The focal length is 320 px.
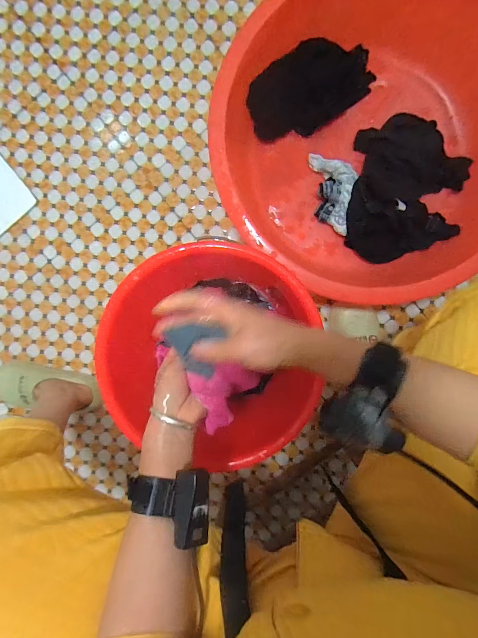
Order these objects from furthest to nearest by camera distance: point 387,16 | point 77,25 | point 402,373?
point 77,25, point 387,16, point 402,373

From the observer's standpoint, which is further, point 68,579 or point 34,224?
point 34,224

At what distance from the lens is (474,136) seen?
649mm

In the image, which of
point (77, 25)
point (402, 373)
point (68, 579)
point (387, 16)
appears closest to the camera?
point (402, 373)

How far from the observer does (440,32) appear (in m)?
0.624

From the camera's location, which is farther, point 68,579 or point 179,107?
point 179,107

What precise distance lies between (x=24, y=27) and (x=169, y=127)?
405mm

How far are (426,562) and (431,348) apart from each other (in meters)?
0.219

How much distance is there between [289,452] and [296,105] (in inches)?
30.17

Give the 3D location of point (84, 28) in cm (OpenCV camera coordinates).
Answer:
(-35.2, -66.2, 72.8)

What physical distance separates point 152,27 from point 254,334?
2.708ft

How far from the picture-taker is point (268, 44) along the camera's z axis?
23.97 inches

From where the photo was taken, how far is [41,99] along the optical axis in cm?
73.2

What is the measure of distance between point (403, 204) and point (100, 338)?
59.9 cm

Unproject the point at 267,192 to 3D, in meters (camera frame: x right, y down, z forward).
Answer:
(0.063, -0.285, 0.718)

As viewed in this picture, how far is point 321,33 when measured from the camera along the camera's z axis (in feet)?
2.214

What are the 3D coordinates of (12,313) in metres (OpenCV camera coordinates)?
(-0.534, -0.012, 0.753)

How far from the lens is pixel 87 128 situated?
2.380ft

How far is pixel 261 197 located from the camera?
2.343ft

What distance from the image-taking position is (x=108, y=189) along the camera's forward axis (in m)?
0.730

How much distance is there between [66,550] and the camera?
0.330m

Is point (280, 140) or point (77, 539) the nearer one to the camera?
point (77, 539)

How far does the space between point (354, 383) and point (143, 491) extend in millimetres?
245
